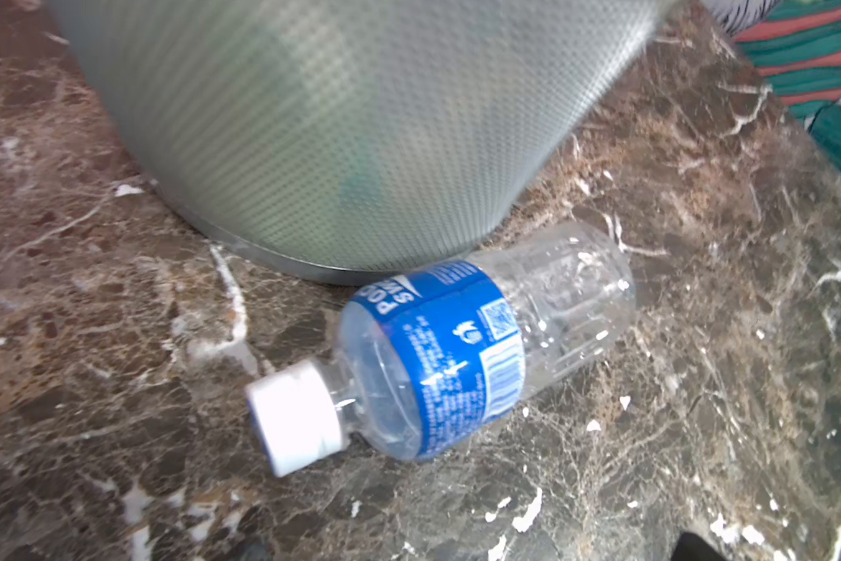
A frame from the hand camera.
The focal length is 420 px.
So which one is bigger in real life, the blue-labelled bottle or the white cap at (289, 398)?
a: the blue-labelled bottle b: the white cap
a
The white cap at (289, 398) is the target. Which way does the blue-labelled bottle have to move in the image to reach it, right or left?
a: left b: right
a
